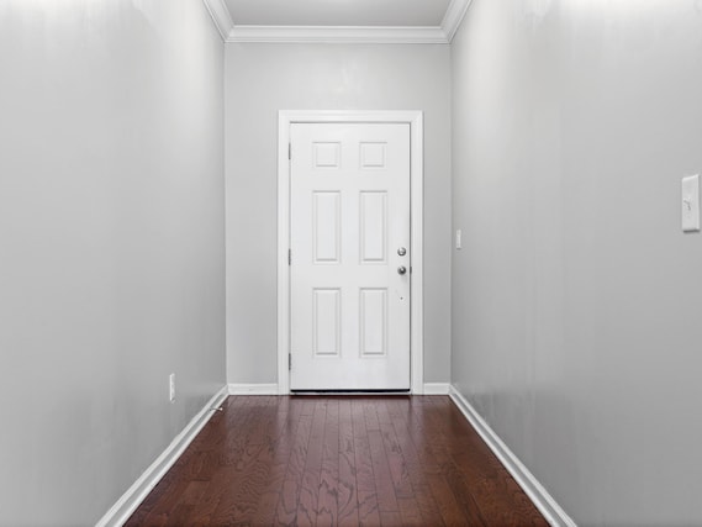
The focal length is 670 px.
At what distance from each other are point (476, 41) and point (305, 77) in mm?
1296

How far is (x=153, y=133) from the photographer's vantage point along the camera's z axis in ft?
9.09

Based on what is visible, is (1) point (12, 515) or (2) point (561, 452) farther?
(2) point (561, 452)

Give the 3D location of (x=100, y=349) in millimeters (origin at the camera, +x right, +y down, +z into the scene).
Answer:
(-800, 276, 2139)

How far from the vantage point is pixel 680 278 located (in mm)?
1489

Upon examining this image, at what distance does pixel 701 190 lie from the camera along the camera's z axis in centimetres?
140

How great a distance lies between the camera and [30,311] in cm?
168

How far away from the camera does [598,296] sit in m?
1.94

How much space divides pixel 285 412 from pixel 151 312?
5.04ft

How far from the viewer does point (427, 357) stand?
14.9 ft

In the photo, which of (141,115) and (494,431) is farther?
(494,431)

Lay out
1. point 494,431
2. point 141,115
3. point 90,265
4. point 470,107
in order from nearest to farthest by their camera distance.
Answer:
point 90,265 < point 141,115 < point 494,431 < point 470,107

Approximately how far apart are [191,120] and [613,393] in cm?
253

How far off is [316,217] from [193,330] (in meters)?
1.36

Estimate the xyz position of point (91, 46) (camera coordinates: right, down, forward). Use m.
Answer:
(-0.80, -0.67, 2.07)

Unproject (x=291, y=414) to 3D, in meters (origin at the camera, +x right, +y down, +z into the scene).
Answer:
(-0.35, 0.89, 3.97)

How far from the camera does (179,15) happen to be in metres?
3.22

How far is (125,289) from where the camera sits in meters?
2.39

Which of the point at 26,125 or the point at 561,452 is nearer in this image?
the point at 26,125

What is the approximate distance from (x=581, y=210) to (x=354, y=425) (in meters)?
2.04

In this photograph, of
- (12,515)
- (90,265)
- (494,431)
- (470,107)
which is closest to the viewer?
(12,515)

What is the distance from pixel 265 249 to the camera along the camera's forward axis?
4525 mm

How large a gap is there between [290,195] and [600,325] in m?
2.89
